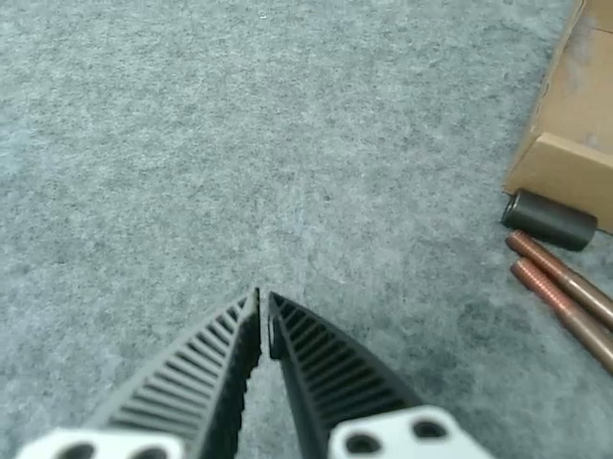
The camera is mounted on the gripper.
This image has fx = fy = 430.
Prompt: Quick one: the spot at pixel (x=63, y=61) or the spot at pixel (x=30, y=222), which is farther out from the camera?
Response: the spot at pixel (x=63, y=61)

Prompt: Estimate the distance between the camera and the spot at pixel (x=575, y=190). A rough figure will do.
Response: 18 cm

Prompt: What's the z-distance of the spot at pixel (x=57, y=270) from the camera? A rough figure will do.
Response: 21 cm

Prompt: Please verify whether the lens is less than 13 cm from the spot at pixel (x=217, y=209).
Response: no

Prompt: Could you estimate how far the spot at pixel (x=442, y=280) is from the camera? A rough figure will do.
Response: 19 cm

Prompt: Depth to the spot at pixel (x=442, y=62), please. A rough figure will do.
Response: 26 cm

